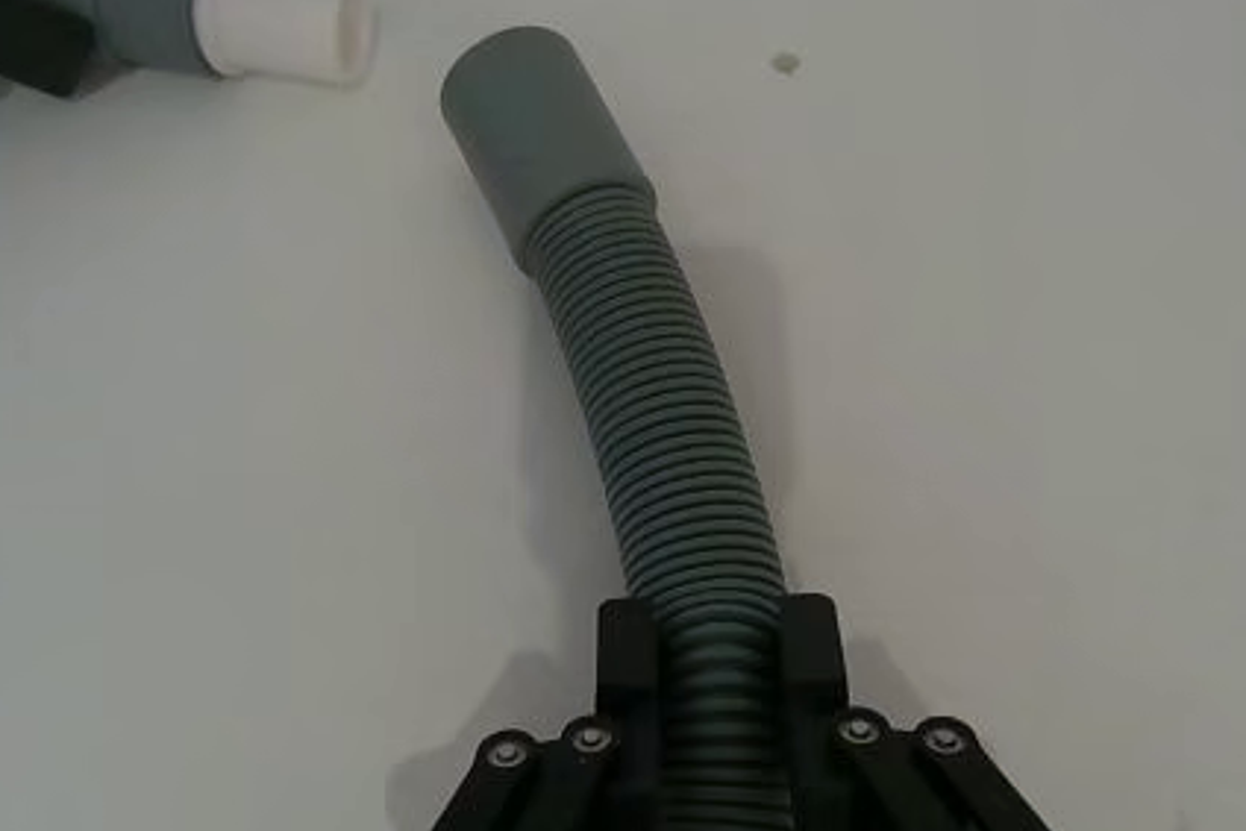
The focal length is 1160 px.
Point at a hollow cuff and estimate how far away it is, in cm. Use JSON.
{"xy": [524, 121], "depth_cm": 19.1}
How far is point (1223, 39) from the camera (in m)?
0.227
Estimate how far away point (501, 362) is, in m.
0.203
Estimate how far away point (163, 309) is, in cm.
20.7
